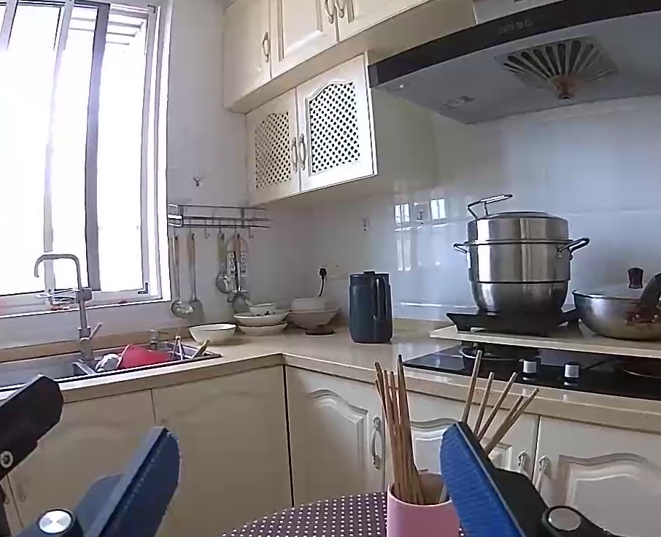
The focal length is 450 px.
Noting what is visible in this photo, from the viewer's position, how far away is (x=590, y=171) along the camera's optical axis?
118.4cm

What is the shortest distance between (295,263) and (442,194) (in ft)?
2.621

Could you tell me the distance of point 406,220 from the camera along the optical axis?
5.714ft

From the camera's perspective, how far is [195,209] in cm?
178.6

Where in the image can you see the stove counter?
(562, 366)

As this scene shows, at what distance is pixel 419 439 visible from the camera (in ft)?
3.230

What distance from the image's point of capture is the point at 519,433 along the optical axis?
79.4cm

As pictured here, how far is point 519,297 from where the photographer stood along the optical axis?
3.328 feet

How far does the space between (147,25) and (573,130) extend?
180.8cm

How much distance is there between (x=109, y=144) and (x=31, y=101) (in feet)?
1.300

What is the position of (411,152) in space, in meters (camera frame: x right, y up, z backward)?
(0.281, 0.406, -1.521)

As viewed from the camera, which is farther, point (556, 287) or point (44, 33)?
point (44, 33)

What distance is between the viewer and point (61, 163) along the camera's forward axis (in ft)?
4.966

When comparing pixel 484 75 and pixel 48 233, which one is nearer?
pixel 484 75

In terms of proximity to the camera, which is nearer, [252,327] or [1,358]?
[1,358]

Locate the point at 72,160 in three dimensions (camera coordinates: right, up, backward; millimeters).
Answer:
(-1014, 456, -1544)

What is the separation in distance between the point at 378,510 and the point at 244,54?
5.876 ft

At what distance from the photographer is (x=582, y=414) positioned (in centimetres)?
68.9
